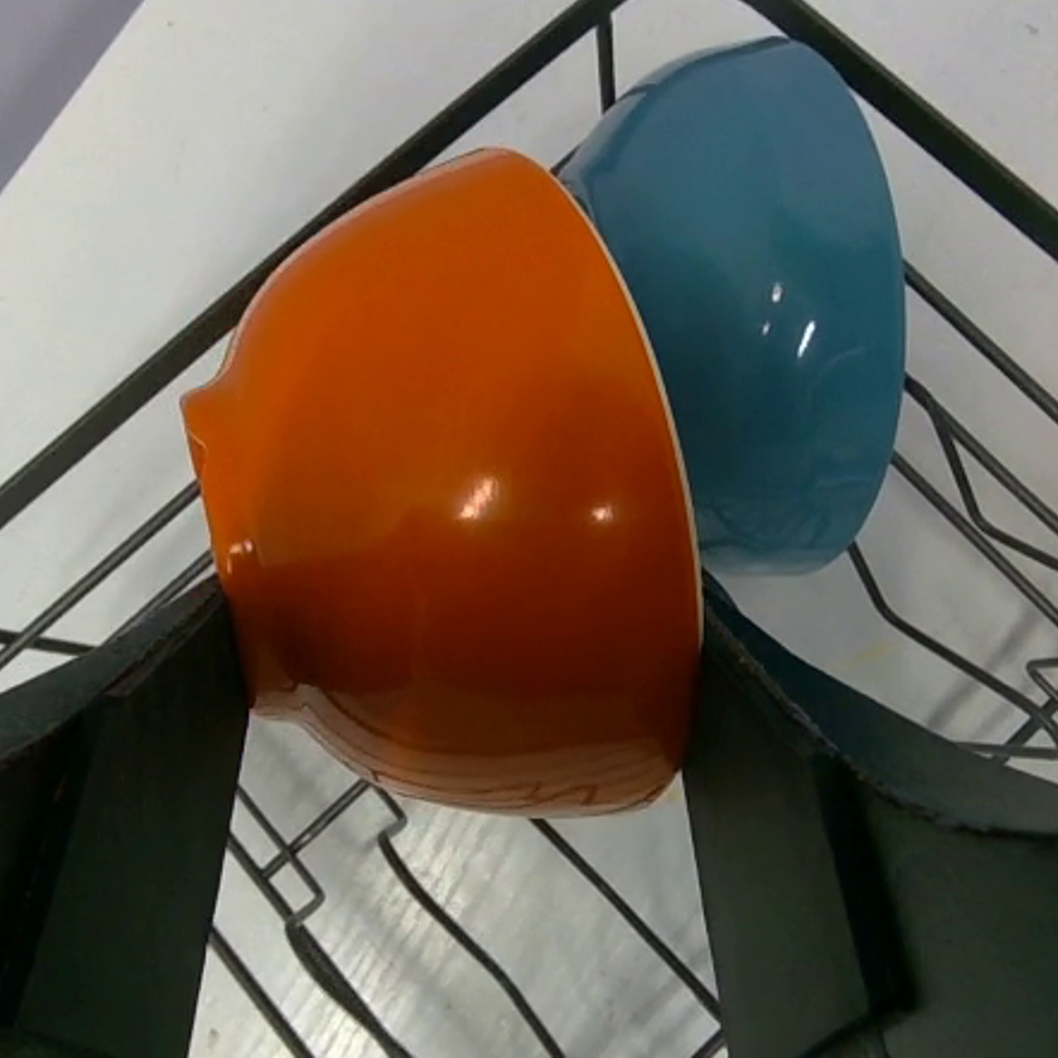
End to end, the glossy orange round bowl at (434, 441) spans about 91 mm.
From the look of it, the glossy orange round bowl at (434, 441) is 114 mm from the camera.
The width across the glossy orange round bowl at (434, 441) works out to 63 mm.
